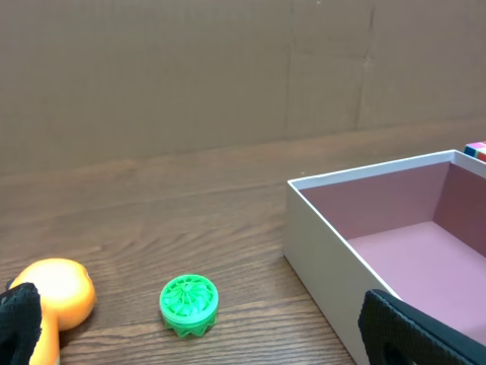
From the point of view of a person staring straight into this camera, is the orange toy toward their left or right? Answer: right
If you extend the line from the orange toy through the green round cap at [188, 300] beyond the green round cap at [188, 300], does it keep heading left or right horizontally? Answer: right
